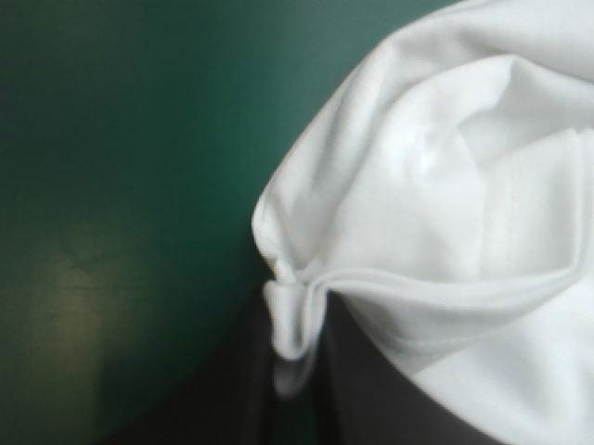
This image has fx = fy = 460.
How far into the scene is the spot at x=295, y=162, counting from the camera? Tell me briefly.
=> That's 127 millimetres.
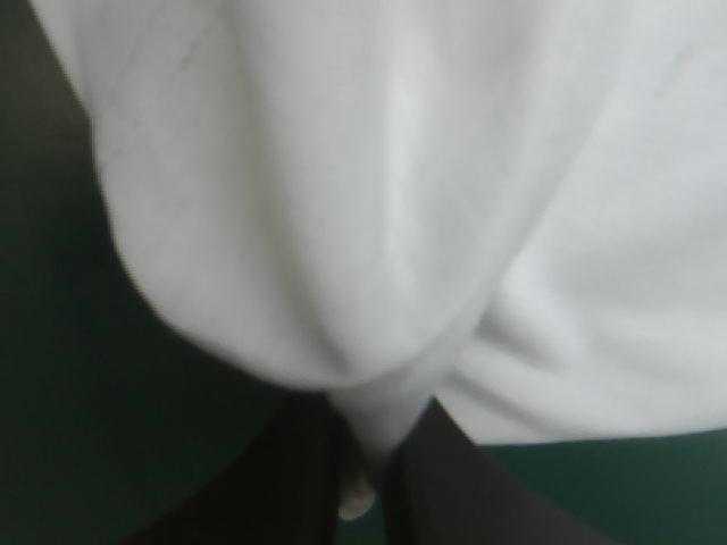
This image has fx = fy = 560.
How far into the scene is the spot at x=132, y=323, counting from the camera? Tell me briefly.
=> That's 112 millimetres.
